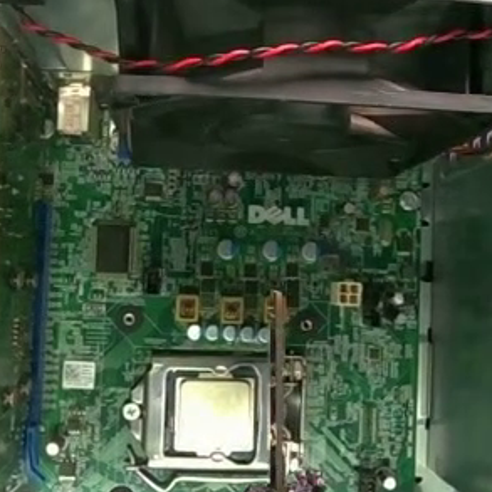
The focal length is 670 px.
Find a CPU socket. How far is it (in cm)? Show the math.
Pixel: (204, 418)
Endpoints: (199, 356), (199, 471)
Span in the image = 471 - 356 = 115 px
Real span ≈ 4.7 cm
Distance from the camera = focal length * real span / span in the image = 670 * 4.7 / 115 = 27.4 cm
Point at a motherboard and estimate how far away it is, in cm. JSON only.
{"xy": [51, 376], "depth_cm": 27.5}
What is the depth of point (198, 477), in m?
0.27
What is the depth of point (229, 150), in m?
0.23
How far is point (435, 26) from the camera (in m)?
0.15
